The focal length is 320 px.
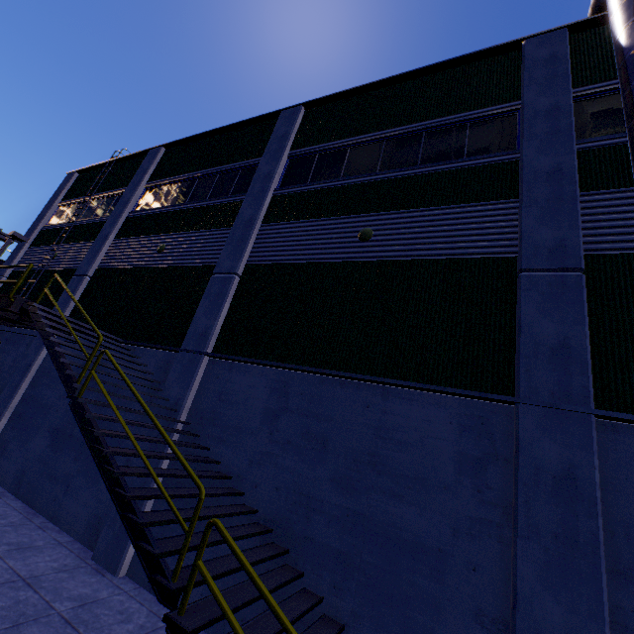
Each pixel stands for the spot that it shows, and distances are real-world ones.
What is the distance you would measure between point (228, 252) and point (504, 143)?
8017mm

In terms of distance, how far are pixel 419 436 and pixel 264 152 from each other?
11.2 m

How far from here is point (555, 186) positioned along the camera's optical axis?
21.2 ft

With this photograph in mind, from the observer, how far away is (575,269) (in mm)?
5656

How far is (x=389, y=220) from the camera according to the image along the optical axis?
319 inches

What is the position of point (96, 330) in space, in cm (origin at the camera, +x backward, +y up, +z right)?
(-652, -28, -454)

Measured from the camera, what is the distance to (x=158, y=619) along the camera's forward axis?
5.68m

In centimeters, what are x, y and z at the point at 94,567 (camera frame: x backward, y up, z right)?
(-677, -534, -475)

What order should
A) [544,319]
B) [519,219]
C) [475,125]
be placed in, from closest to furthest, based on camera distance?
[544,319], [519,219], [475,125]

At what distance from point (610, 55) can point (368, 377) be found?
967 cm

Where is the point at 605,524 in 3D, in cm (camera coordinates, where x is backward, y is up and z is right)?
(-430, -281, 391)

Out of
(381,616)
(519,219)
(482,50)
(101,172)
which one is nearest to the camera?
(381,616)

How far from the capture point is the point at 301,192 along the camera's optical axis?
10.0 metres

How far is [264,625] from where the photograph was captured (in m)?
4.04

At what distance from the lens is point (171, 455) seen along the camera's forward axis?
611cm

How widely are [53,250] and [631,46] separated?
2112 cm

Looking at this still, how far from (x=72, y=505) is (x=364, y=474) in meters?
7.84

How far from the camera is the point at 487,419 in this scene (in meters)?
5.37

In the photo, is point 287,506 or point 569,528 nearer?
point 569,528

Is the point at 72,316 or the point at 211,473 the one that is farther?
the point at 72,316

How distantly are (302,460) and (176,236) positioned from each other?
9.48 metres

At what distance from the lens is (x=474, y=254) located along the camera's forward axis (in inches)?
267

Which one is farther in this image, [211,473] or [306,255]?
[306,255]
